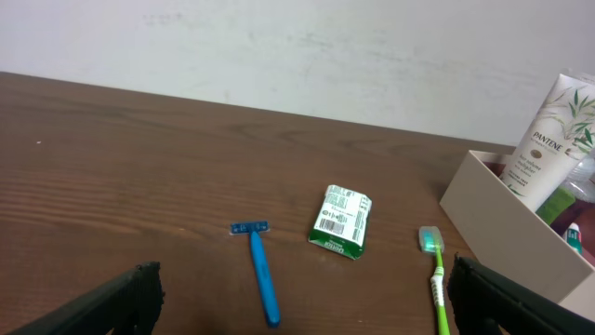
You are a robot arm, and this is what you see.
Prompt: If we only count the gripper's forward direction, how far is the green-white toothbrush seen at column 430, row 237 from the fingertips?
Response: The remaining forward travel before the fingers are even with the green-white toothbrush seen at column 430, row 237 is 21.2 centimeters.

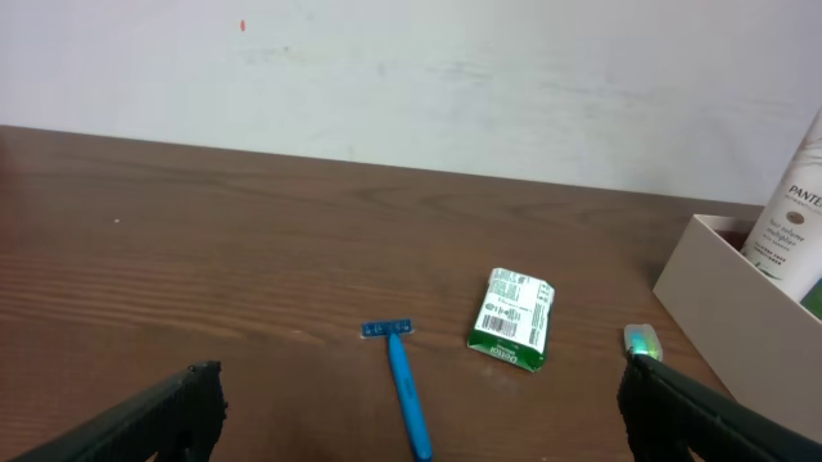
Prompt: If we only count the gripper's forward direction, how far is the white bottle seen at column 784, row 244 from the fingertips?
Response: The remaining forward travel before the fingers are even with the white bottle seen at column 784, row 244 is 19.9 centimeters.

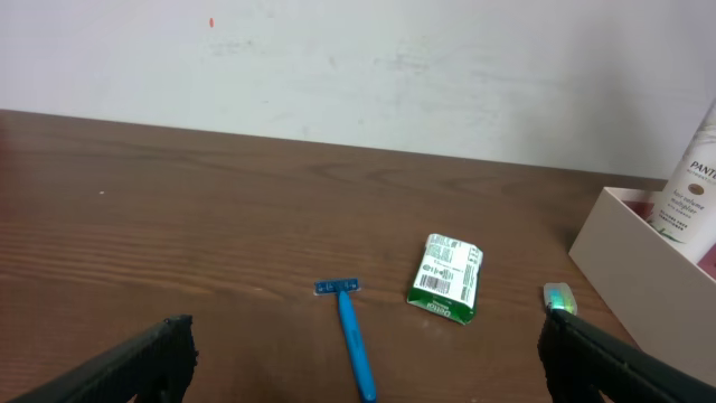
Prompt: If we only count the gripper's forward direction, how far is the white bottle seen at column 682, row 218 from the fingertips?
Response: The remaining forward travel before the fingers are even with the white bottle seen at column 682, row 218 is 19.7 centimeters.

